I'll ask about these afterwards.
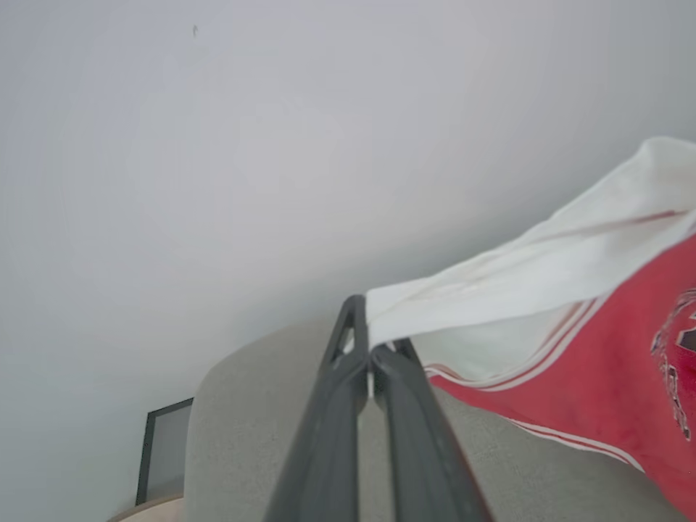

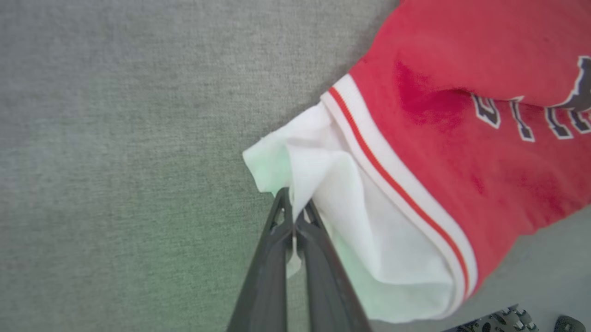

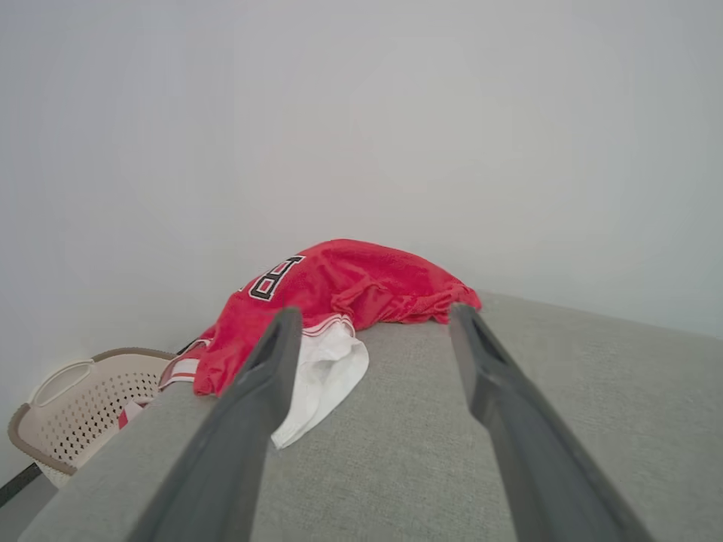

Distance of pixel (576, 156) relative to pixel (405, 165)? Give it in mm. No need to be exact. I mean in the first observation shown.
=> 264mm.
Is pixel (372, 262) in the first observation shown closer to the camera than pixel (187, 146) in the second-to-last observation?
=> Nope.
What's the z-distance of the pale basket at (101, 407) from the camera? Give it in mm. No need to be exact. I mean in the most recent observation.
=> 667mm.
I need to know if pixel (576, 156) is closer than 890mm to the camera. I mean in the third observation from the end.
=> Yep.
